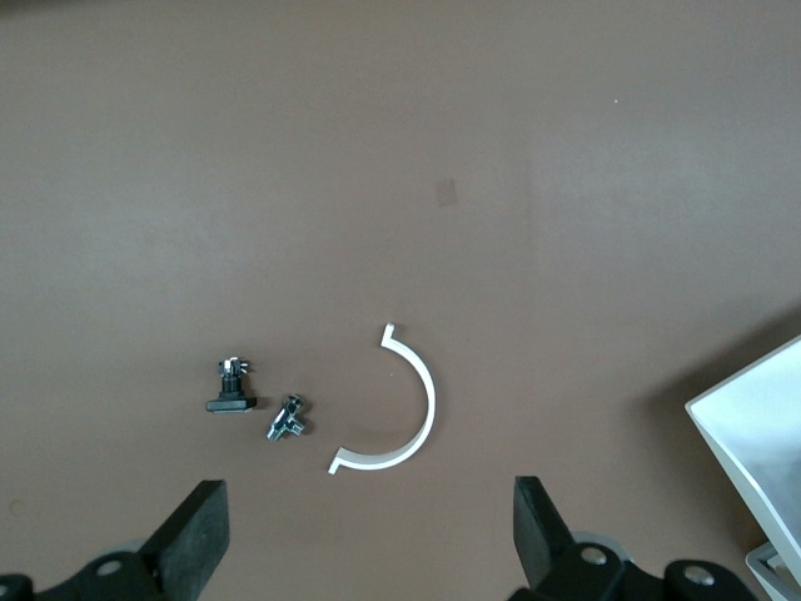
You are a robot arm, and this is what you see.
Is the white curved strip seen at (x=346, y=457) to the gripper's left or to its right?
left
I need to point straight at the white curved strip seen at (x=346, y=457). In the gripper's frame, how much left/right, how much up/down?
left by 6.1 cm and down by 15.8 cm
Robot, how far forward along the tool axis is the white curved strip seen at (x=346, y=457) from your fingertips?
41.0 cm
